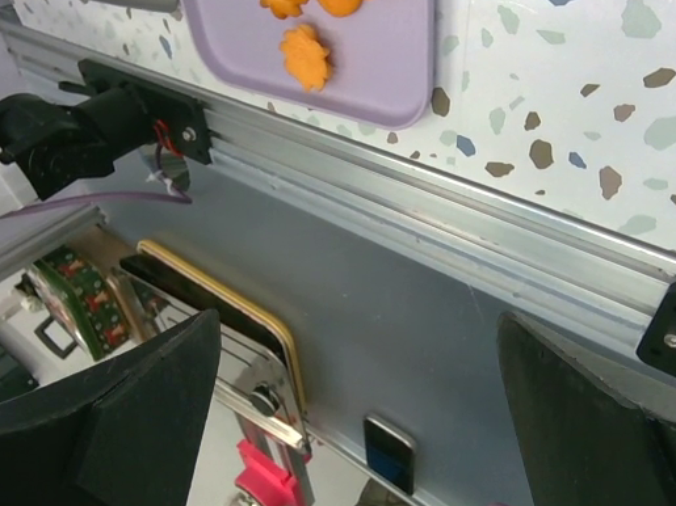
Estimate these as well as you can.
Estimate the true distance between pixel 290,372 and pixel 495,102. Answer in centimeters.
Approximately 48.2 centimeters

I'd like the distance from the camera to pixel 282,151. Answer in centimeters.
Approximately 45.4 centimeters

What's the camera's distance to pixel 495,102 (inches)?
Approximately 11.8 inches

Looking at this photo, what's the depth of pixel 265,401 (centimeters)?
Approximately 75.1 centimeters

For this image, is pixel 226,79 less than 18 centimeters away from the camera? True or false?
False

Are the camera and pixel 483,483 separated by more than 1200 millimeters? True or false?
False

